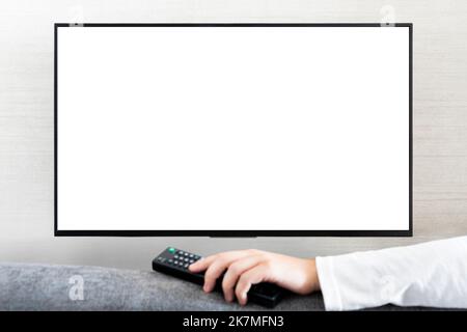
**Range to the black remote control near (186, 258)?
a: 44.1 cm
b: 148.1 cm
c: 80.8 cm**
c: 80.8 cm

